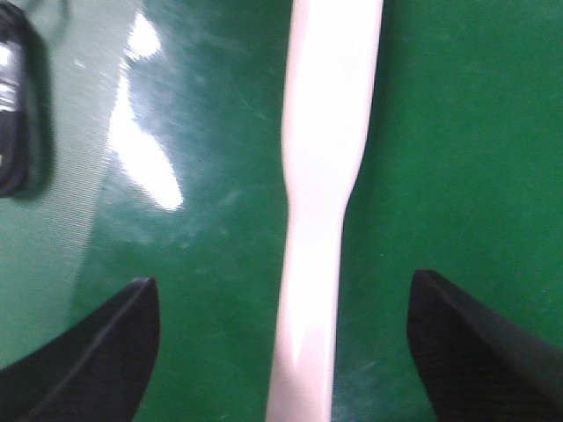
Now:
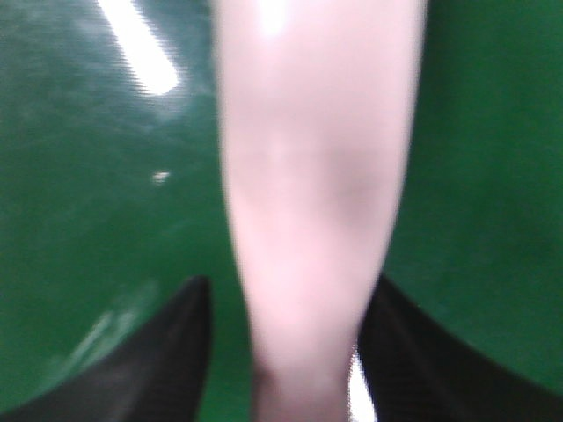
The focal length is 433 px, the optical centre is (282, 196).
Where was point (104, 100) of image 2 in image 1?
[194, 117]
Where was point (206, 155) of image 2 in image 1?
[250, 153]
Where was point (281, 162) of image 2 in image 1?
[306, 120]
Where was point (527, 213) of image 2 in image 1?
[447, 199]
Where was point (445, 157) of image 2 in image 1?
[395, 161]
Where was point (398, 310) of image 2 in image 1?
on the gripper
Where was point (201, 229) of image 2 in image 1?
[243, 201]
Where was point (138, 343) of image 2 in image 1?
on the gripper
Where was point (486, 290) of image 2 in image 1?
[427, 252]
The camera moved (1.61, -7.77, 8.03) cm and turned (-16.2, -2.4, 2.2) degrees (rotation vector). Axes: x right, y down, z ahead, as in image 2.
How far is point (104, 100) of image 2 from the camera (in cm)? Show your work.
Match in image 1: (194, 117)
Lens distortion: small
Without the rotation = (194, 117) rotated by (16.2, 2.4, -2.2) degrees = (199, -15)
Disparity in y = -15 - 100 = -115 px
Pixels from centre = -15 - 196 = -211 px
Depth = (focal length · move down - pixels from centre · move ahead) / disparity = (433 · (-7.77) - (-211) · 8.03) / (-115) = (-3364.41 - (-1694.33)) / (-115) = -1670.08 / (-115) = 14.5 cm
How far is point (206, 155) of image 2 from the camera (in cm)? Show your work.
Match in image 1: (250, 153)
Lens distortion: small
Without the rotation = (250, 153) rotated by (16.2, 2.4, -2.2) degrees = (262, 24)
Disparity in y = 24 - 155 = -131 px
Pixels from centre = 24 - 196 = -172 px
Depth = (focal length · move down - pixels from centre · move ahead) / disparity = (433 · (-7.77) - (-172) · 8.03) / (-131) = (-3364.41 - (-1381.16)) / (-131) = -1983.25 / (-131) = 15.1 cm
